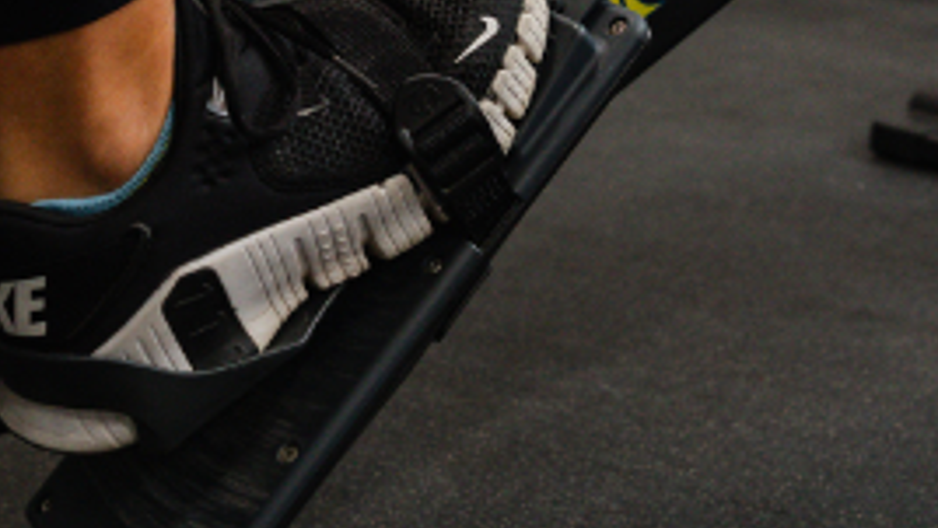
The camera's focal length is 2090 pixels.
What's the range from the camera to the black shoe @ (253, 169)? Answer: The black shoe @ (253, 169) has a depth from the camera of 0.804 m.
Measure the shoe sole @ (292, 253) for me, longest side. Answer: Tip to tip, the shoe sole @ (292, 253) measures about 0.262 m.
